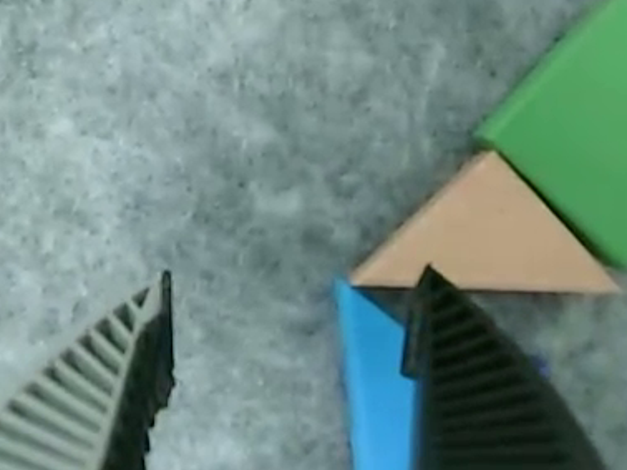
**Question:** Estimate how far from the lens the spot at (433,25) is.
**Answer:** ~0.136 meters

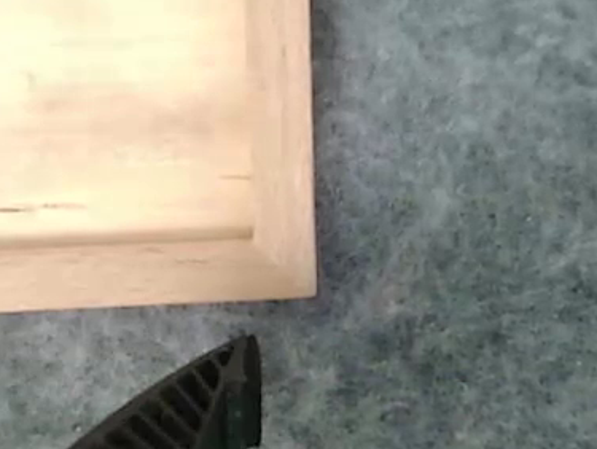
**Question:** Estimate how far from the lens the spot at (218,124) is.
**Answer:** ~0.129 meters

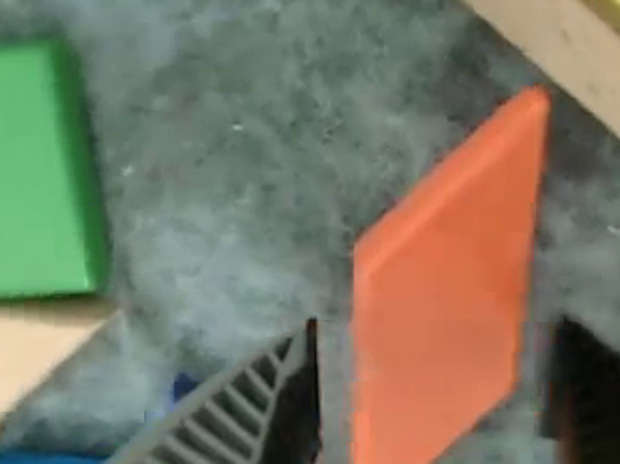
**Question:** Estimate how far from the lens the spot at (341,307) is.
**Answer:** ~0.138 meters

